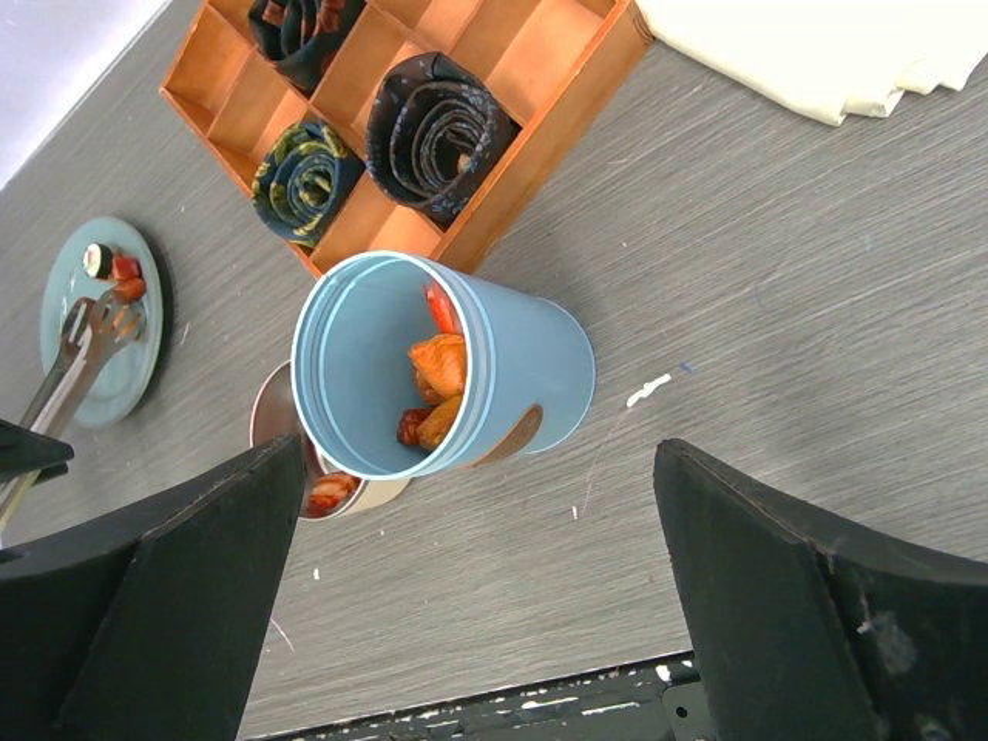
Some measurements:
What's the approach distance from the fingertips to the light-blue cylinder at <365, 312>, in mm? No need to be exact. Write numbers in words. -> one hundred fifty millimetres
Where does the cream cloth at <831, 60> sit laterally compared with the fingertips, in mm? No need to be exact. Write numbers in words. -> one hundred eighty millimetres to the right
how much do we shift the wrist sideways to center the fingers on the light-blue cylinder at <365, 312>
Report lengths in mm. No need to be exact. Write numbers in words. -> sixty-two millimetres to the left
